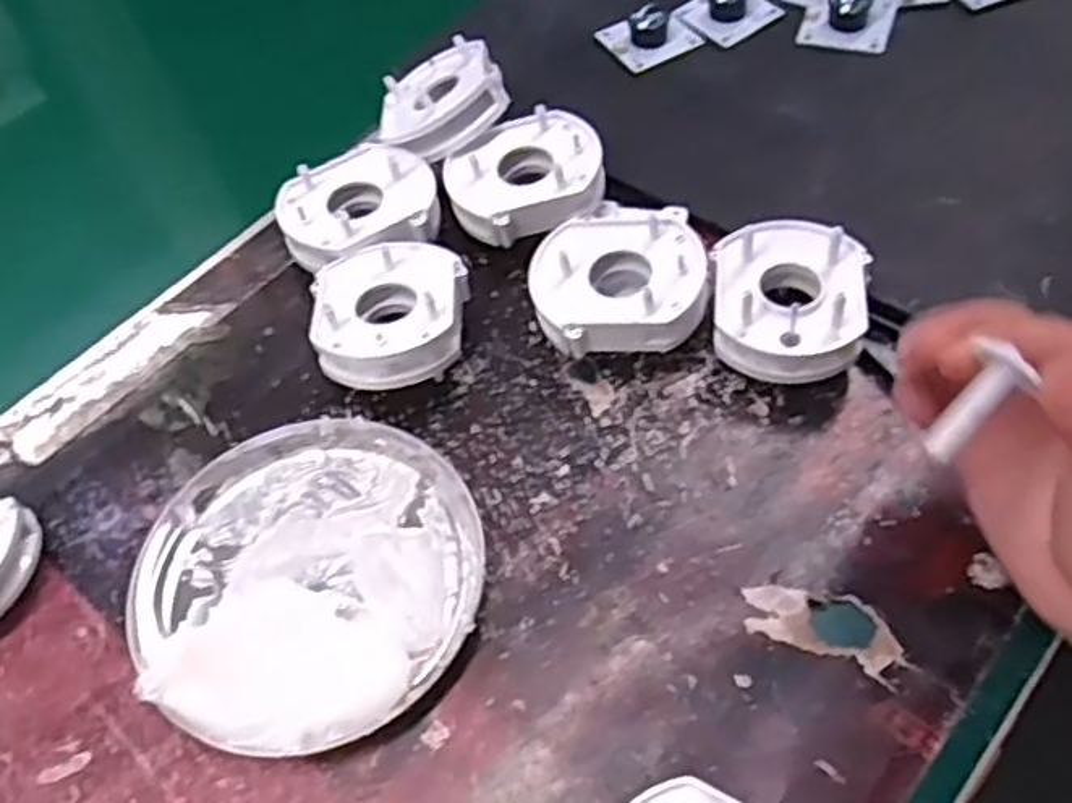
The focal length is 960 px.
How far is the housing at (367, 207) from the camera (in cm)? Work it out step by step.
Opposite edges: (278, 224), (437, 181)
Physical size: about 7.7 cm
Apparent size = sqrt((437 - 278)^2 + (224 - 181)^2) = 165 px
Distance from the camera = focal length * physical size / apparent size = 960 * 7.7 / 165 = 44.8 cm
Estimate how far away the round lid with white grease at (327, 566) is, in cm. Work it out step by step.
Opposite edges: (128, 586), (484, 586)
Physical size: about 13.1 cm
Apparent size = 484 - 128 = 356 px
Distance from the camera = focal length * physical size / apparent size = 960 * 13.1 / 356 = 35.3 cm
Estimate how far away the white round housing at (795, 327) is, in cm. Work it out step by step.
Opposite edges: (789, 219), (789, 384)
Physical size: about 6.7 cm
Apparent size = 384 - 219 = 165 px
Distance from the camera = focal length * physical size / apparent size = 960 * 6.7 / 165 = 39.0 cm
